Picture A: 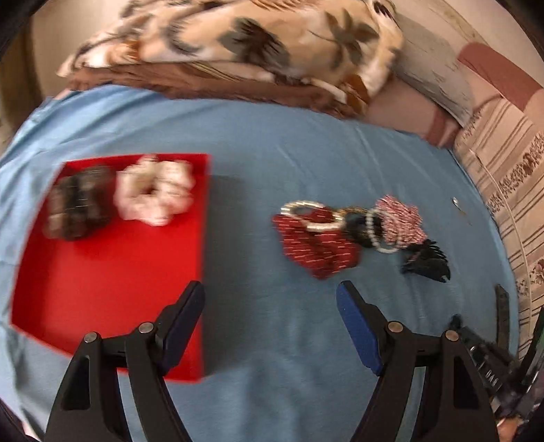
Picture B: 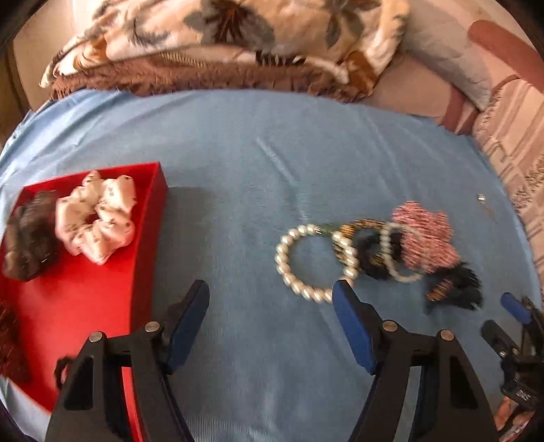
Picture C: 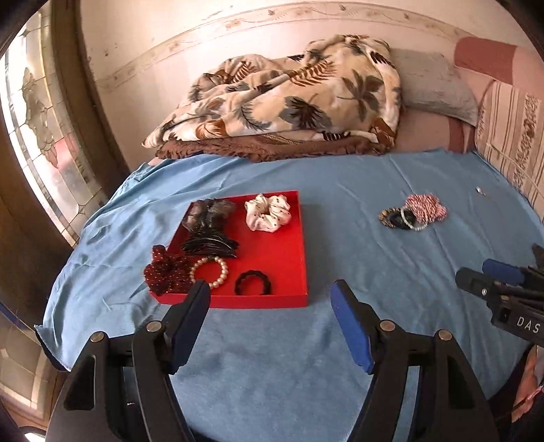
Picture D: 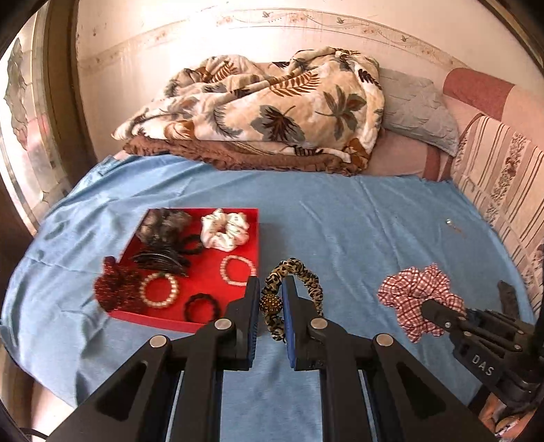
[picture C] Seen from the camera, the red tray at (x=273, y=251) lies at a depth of 35.0cm.
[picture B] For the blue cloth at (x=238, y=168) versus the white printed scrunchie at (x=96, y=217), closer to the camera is the white printed scrunchie.
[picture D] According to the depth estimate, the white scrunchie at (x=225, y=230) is 37.2cm from the camera.
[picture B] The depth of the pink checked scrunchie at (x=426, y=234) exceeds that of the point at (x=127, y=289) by 3.9cm.
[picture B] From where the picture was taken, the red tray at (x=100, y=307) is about 12.1cm away.
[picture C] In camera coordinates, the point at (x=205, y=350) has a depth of 23.0cm.
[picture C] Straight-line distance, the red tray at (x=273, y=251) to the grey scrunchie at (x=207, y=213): 14.1cm.
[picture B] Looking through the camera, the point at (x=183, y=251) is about 16.4cm away.
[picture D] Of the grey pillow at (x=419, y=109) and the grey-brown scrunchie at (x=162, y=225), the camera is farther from the grey pillow.
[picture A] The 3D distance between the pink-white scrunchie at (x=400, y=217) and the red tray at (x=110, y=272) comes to 36.3cm.
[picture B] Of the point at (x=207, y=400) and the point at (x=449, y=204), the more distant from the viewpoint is the point at (x=449, y=204).
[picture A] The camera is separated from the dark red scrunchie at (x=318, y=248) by 20.1cm.
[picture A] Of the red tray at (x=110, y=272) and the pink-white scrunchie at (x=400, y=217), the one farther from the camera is the pink-white scrunchie.
